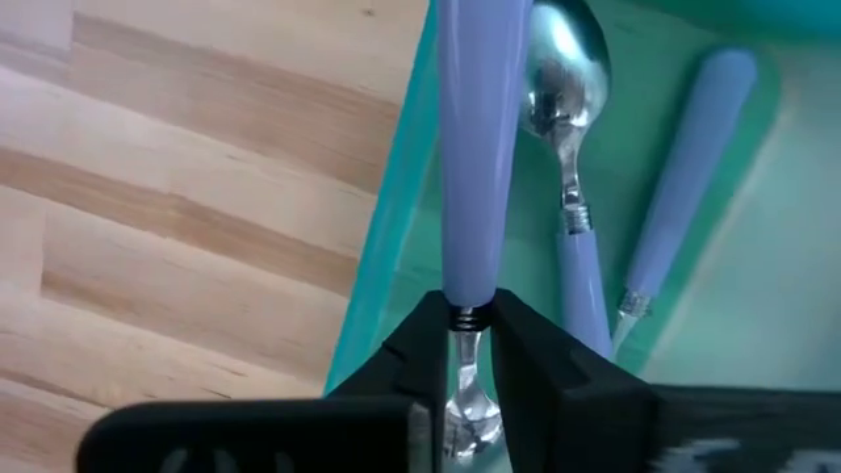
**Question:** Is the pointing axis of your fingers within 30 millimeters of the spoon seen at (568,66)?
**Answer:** nope

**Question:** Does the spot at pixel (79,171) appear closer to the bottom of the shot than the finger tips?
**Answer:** nope

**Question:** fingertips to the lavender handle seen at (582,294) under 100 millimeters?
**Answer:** yep

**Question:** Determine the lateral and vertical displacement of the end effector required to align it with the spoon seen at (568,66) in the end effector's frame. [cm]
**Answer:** right 3.5 / up 5.9

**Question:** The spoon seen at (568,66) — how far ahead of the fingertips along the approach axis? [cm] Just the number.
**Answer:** 5.6

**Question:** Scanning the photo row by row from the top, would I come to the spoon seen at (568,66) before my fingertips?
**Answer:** yep

